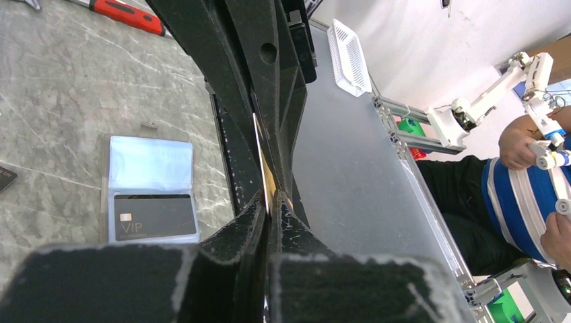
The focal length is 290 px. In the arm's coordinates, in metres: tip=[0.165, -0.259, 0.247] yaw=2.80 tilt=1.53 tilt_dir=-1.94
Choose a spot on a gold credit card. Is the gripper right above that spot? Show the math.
Gold credit card: at (264, 168)
Going straight down, the gripper lands at: (164, 290)
Offset right in the image ≈ -0.006 m (measured parallel to the ground, though from here the point appears right of the landing spot)
Offset up in the image ≈ 0.015 m
Image right, in the arm's axes = (cos(yaw), sin(yaw)) = (cos(2.80), sin(2.80)) = (-0.942, 0.335)
Image up, in the arm's axes = (-sin(yaw), cos(yaw)) = (-0.335, -0.942)
Move = offset right × image right + offset up × image up = -0.006 × (-0.942, 0.335) + 0.015 × (-0.335, -0.942) = (0.001, -0.016) m
Goal = tip + move = (0.165, -0.259) + (0.001, -0.016) = (0.166, -0.275) m
Length of the move = √(0.001² + (-0.016)²) = 0.016 m
Lined up (within 0.02 m)? 0.016 < 0.02, so yes
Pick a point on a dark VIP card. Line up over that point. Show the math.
Dark VIP card: at (153, 217)
Going straight down, the gripper lands at: (164, 290)
Offset right in the image ≈ -0.034 m
Offset up in the image ≈ 0.071 m
Image right, in the arm's axes = (cos(yaw), sin(yaw)) = (cos(2.80), sin(2.80)) = (-0.942, 0.335)
Image up, in the arm's axes = (-sin(yaw), cos(yaw)) = (-0.335, -0.942)
Move = offset right × image right + offset up × image up = -0.034 × (-0.942, 0.335) + 0.071 × (-0.335, -0.942) = (0.008, -0.078) m
Goal = tip + move = (0.165, -0.259) + (0.008, -0.078) = (0.173, -0.337) m
Length of the move = √(0.008² + (-0.078)²) = 0.078 m
Lined up before the move (within 0.02 m)? 0.078 ≥ 0.02, so no
